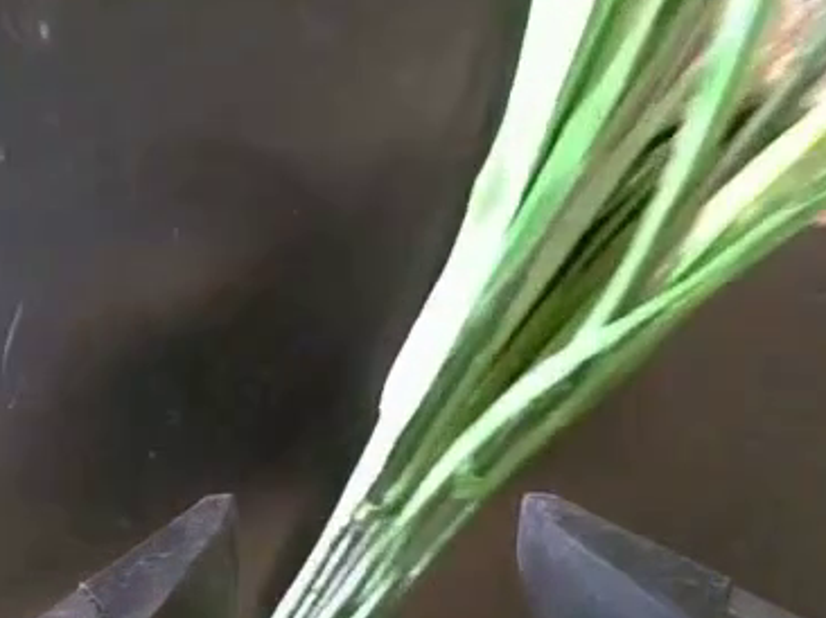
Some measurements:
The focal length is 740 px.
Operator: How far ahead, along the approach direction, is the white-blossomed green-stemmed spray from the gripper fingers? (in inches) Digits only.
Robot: 1.1
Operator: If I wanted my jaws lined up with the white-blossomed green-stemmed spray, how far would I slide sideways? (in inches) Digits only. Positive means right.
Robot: 2.1
